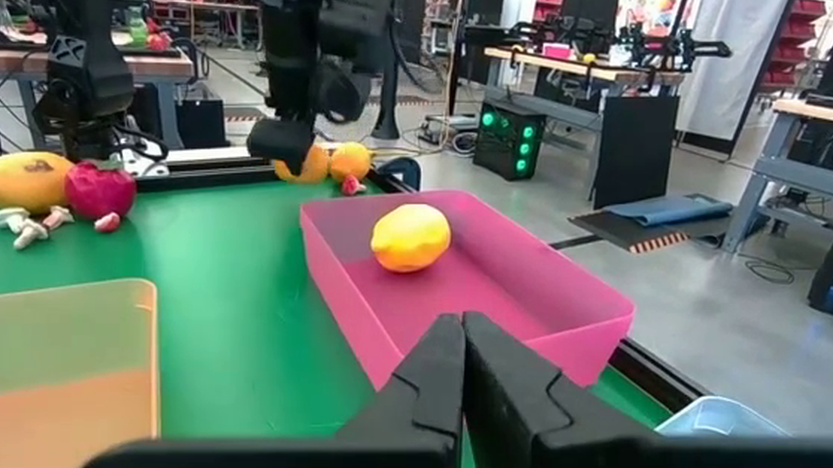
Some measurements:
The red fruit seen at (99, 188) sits 20 in from the camera.
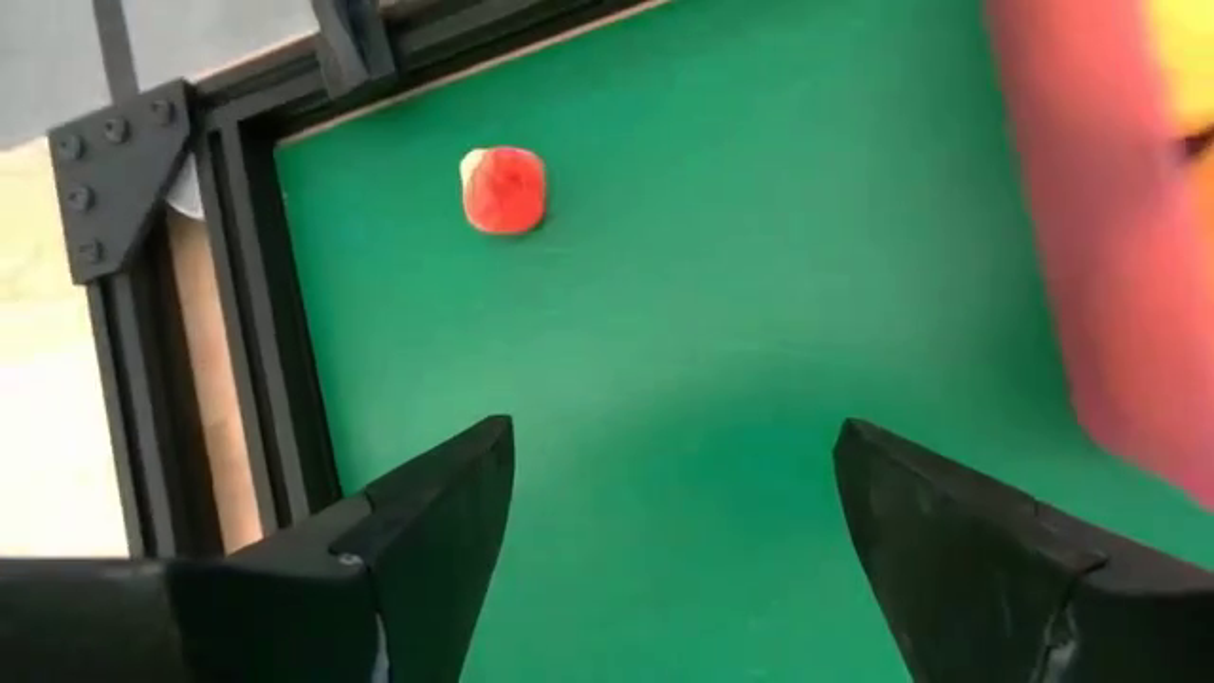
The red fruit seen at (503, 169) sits 8 in from the camera.
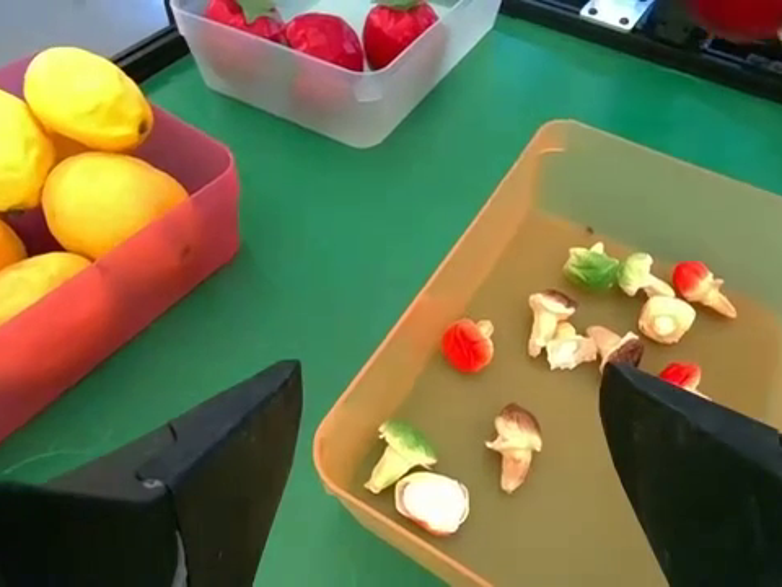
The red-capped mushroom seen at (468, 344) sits 11 in from the camera.
